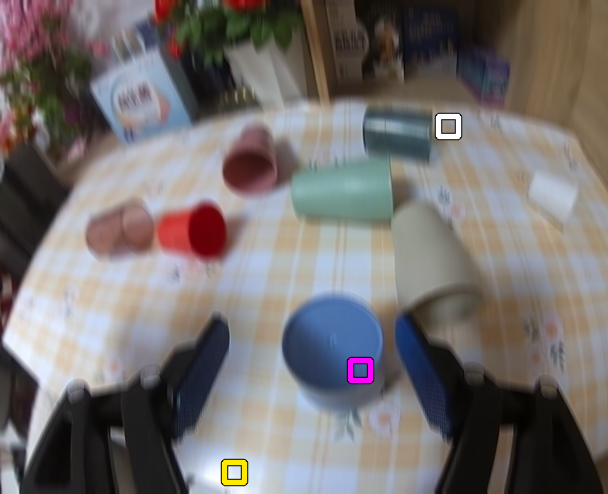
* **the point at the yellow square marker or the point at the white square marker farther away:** the point at the white square marker
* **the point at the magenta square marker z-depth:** 0.125 meters
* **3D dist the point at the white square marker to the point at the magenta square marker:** 0.445 meters
